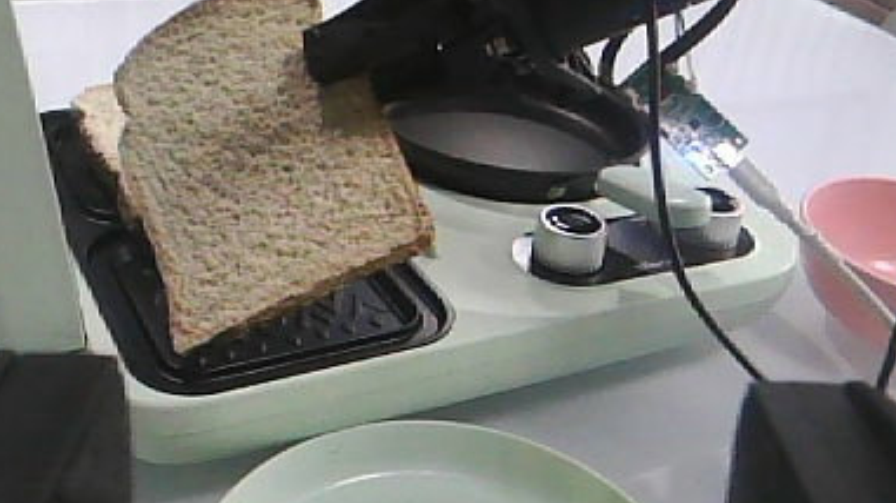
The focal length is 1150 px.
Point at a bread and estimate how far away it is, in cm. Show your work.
Position in the image: (266, 179)
Opposite edges: (130, 206), (374, 99)
Apparent span = √((374 - 130)² + (206 - 99)²) = 266 px
Physical span ≈ 10.1 cm
Distance = focal length × physical span / apparent span = 1150 × 10.1 / 266 = 43.7 cm
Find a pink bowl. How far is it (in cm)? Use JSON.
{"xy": [894, 226], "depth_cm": 65.9}
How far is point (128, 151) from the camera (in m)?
0.451
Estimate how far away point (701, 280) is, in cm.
53.5
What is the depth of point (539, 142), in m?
0.653
